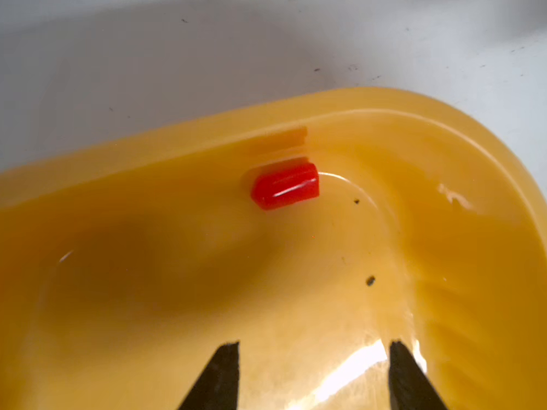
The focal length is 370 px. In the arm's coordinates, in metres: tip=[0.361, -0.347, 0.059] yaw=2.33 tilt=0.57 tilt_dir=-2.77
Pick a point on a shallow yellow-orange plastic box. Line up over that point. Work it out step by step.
Shallow yellow-orange plastic box: at (14, 323)
Spot straight below the gripper: (289, 306)
Offset right in the picture ≈ -0.086 m
Offset up in the picture ≈ 0.003 m
Picture right, in the arm's axes = (cos(yaw), sin(yaw)) = (cos(2.33), sin(2.33)) = (-0.688, 0.725)
Picture up, in the arm's axes = (-sin(yaw), cos(yaw)) = (-0.725, -0.688)
Move = offset right * picture right + offset up * picture up = -0.086 * (-0.688, 0.725) + 0.003 * (-0.725, -0.688) = (0.057, -0.064) m
Goal = tip + move = (0.361, -0.347) + (0.057, -0.064) = (0.418, -0.411) m
Distance to move = sqrt(0.057^2 + (-0.064)^2) = 0.086 m
Lined up before moving (within 0.02 m)? 0.086 >= 0.02, so no
